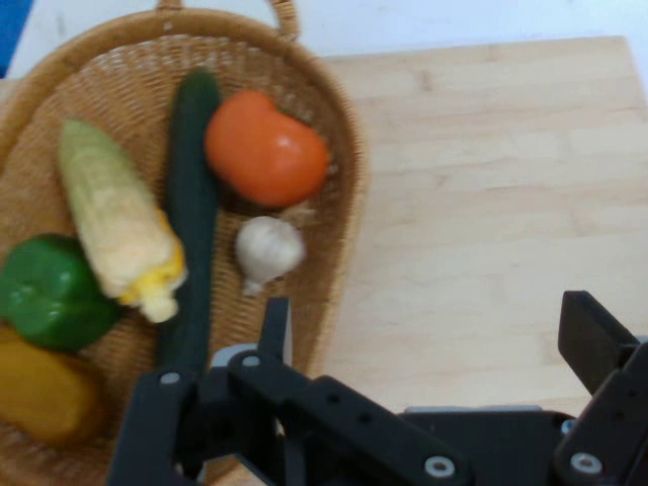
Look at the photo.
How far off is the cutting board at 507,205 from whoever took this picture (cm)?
49.7
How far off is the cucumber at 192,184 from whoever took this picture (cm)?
44.4
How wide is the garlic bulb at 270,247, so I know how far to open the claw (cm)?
4.7
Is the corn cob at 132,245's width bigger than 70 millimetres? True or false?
False.
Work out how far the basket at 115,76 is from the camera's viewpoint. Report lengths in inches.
19.6
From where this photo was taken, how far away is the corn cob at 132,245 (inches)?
14.5
